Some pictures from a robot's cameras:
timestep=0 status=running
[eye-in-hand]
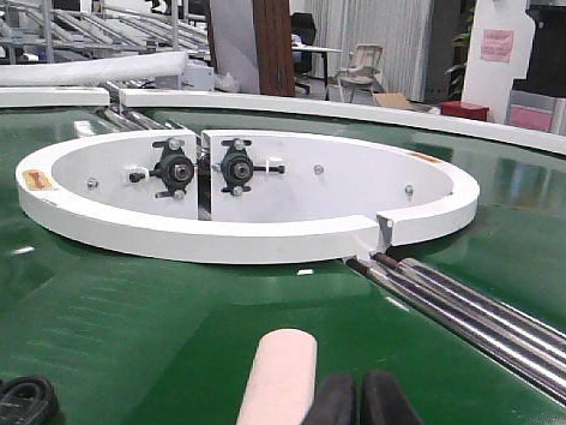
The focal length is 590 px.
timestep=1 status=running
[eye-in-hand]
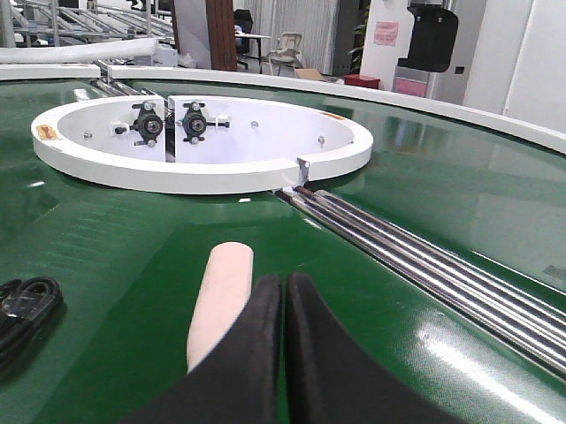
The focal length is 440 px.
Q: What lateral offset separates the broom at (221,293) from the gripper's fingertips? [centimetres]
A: 4.3 cm left
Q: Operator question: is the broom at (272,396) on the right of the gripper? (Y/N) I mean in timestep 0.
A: N
